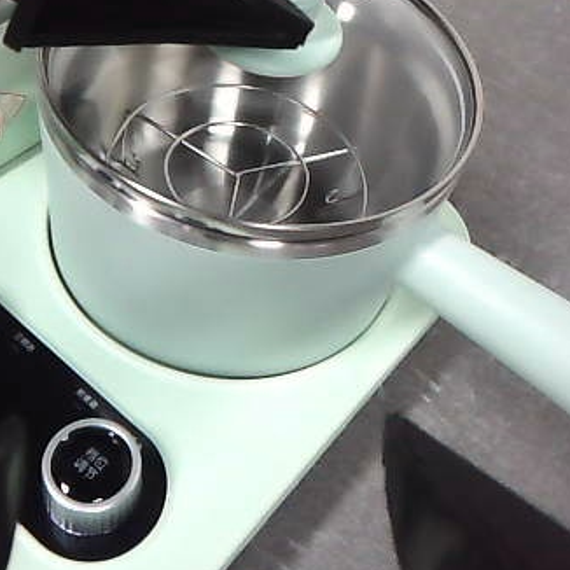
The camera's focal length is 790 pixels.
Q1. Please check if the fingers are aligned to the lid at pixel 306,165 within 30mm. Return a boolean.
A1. False

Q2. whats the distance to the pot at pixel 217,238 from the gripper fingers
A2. About 120mm straight-line.

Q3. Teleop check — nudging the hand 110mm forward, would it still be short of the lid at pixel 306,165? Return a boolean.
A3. True

